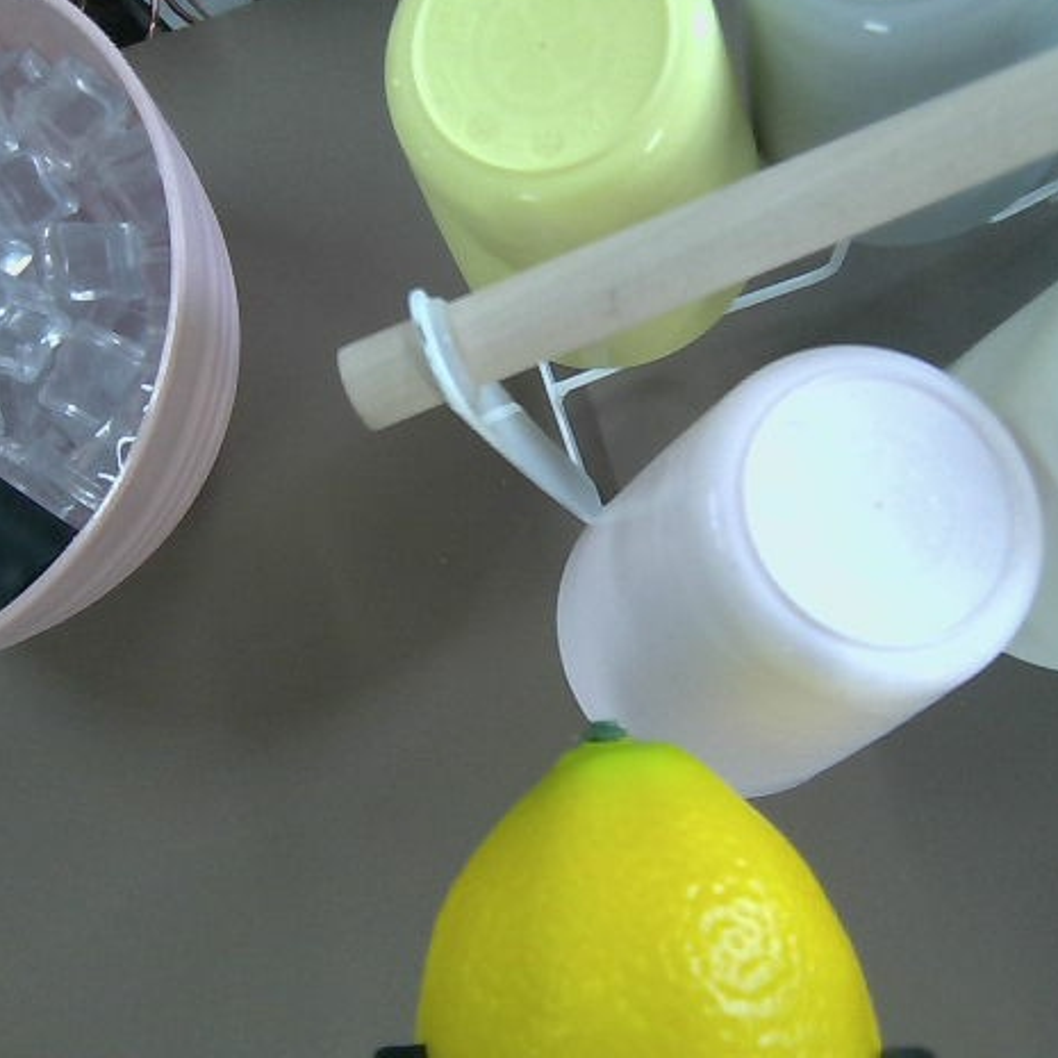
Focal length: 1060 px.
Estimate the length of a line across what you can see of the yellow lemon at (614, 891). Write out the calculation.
Actual span ≈ 4.7 cm
Endpoints: (451, 891), (822, 891)
Span in the image = 822 − 451 = 371 px
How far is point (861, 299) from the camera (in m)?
0.328
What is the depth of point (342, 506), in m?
0.348
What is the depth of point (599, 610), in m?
0.206
